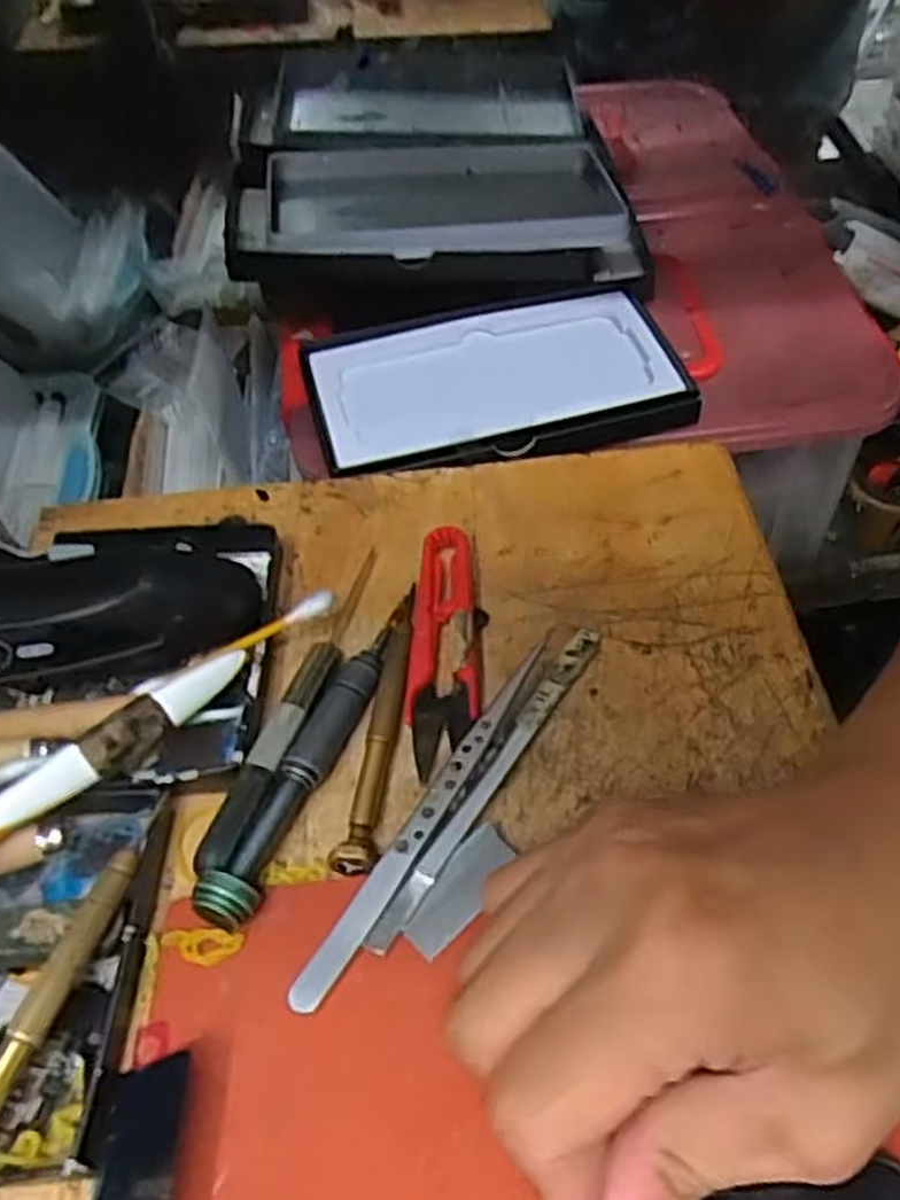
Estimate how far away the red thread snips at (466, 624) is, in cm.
31.2
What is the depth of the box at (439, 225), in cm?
48.7
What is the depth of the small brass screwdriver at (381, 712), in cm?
29.2
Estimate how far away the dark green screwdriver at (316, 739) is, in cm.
28.2
